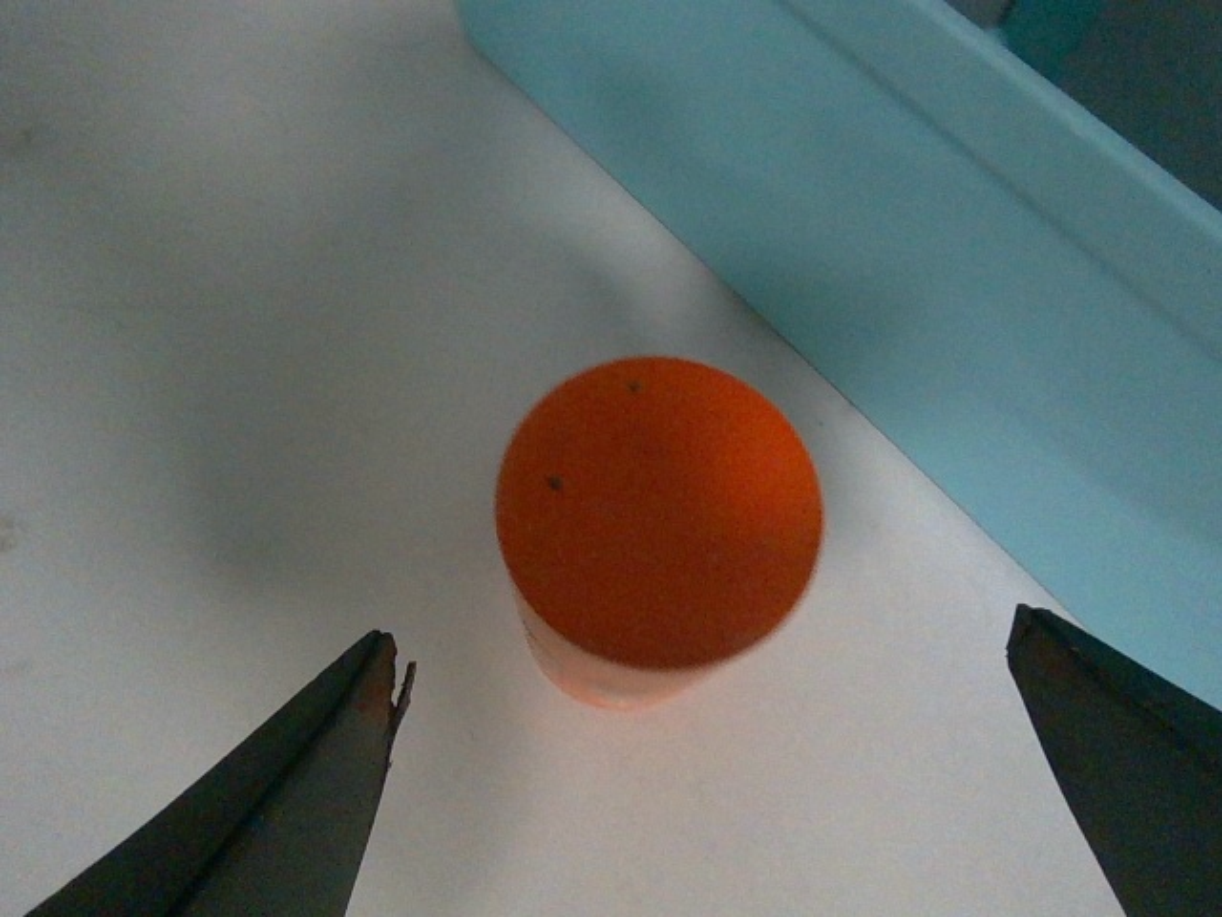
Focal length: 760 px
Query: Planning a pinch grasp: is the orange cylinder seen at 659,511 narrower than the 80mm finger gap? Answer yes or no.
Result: yes
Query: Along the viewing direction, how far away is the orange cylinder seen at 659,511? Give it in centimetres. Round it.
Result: 10cm
